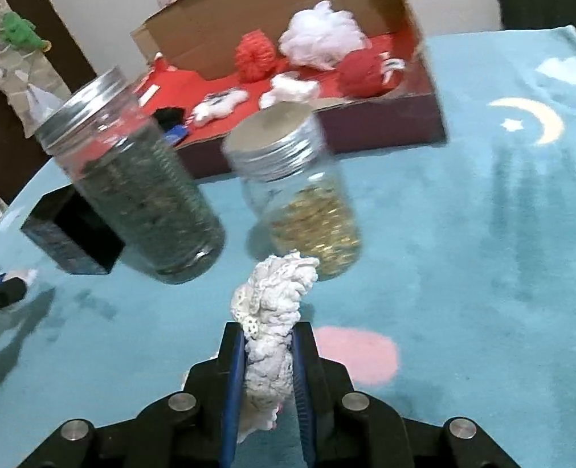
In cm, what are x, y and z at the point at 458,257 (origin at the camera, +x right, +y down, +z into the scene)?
(8.1, 1.0, 15.3)

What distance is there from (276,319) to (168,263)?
0.11 metres

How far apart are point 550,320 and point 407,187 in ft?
0.37

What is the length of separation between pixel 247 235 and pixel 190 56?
1.242 ft

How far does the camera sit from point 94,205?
171 mm

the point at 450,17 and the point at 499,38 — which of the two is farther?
the point at 450,17

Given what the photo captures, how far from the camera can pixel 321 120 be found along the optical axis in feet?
0.70

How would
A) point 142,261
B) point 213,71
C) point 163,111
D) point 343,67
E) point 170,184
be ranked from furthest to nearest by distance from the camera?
point 213,71
point 163,111
point 343,67
point 142,261
point 170,184

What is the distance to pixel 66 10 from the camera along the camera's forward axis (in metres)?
1.21

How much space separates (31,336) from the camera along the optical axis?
236mm

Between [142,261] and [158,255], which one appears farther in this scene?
[142,261]

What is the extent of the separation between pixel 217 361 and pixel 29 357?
0.23m

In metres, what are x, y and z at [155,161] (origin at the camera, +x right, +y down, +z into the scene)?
(-0.068, -0.038, 0.171)

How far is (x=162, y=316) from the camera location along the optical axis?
0.20m

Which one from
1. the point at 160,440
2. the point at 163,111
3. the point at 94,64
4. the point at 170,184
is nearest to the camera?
the point at 160,440

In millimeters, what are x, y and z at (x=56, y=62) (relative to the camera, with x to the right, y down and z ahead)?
(-1075, -826, 1251)

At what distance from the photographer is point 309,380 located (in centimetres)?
8.6

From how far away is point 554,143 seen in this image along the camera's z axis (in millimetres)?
174

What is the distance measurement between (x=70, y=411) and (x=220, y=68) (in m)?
0.47

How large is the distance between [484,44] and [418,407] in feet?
1.21

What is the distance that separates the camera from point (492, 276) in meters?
0.14

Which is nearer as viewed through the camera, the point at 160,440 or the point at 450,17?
the point at 160,440

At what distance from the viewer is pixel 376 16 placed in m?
0.36
